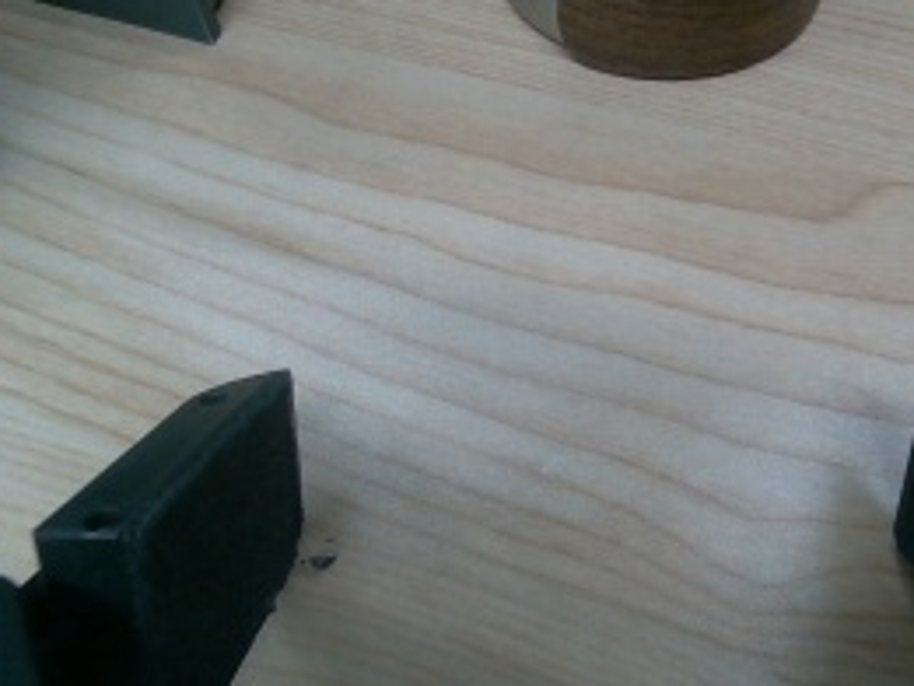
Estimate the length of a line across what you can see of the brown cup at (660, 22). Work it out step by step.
True span ≈ 5.2 cm
Endpoints: (527, 22), (807, 22)
Span in the image = 807 − 527 = 280 px
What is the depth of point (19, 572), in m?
0.101
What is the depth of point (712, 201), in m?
0.128
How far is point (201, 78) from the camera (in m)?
0.143
